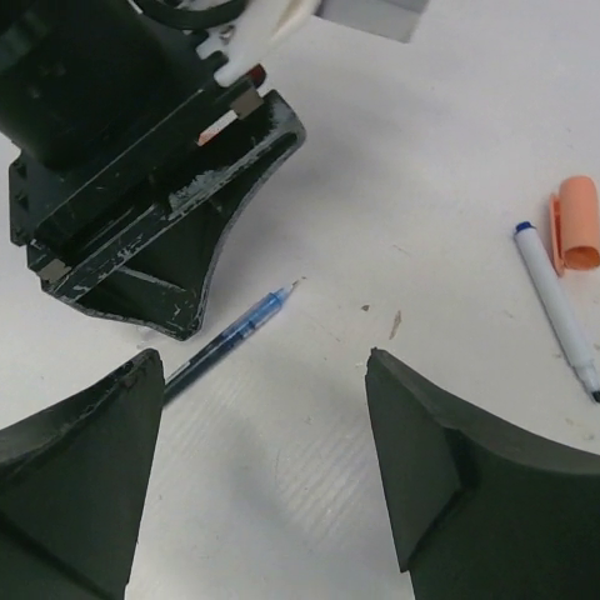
To come in line with the gripper, the slim white pen at x=575, y=346 has to travel across the image to the left.
Horizontal centring requires the orange cap at x=575, y=205 to move toward the left.
The vertical direction in the picture that takes the orange cap at x=575, y=205 to the slim white pen at x=575, y=346 is down.
